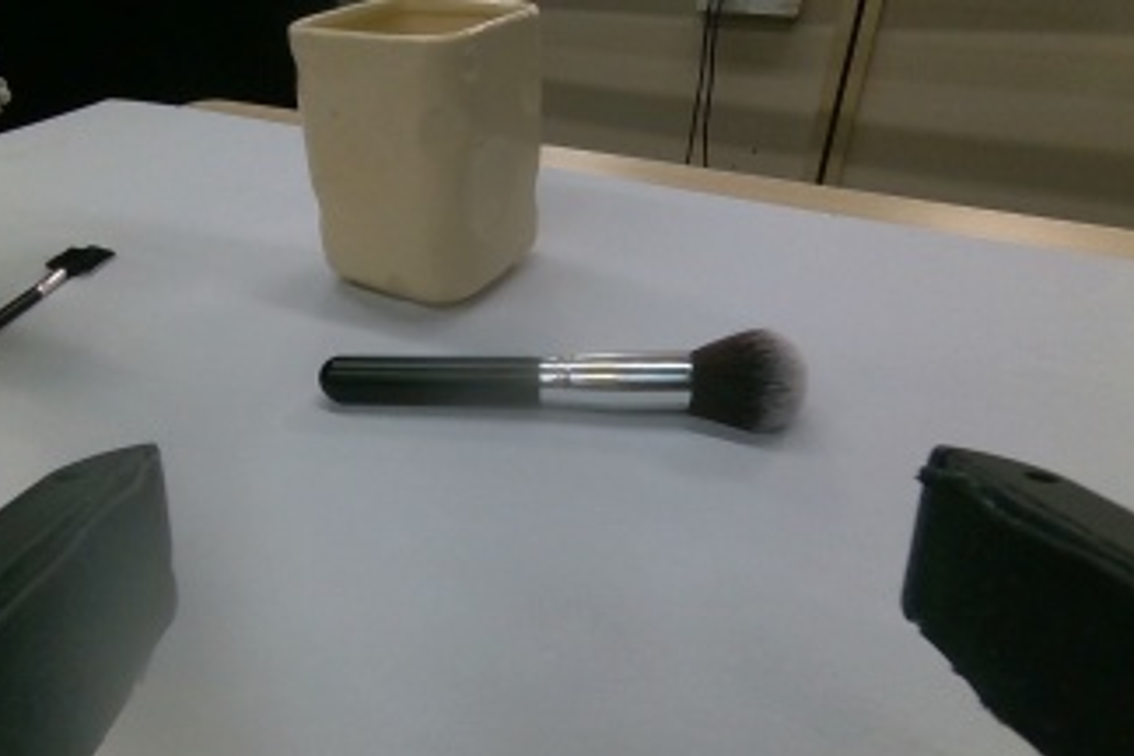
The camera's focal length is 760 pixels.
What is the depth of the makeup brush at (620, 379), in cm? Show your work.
Physical size ≈ 16.2 cm
Edge pixels: (320, 379), (803, 379)
Size in pixels = 803 - 320 = 483 px
Distance from the camera = focal length × physical size / size in pixels = 760 × 16.2 / 483 = 25.5 cm
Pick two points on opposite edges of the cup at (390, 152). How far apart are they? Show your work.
Physical size ≈ 9.5 cm
Edge pixels: (309, 152), (537, 152)
Size in pixels = 537 - 309 = 228 px
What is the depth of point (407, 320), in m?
0.32
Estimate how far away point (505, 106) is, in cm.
29.6
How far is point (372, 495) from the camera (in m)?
0.24
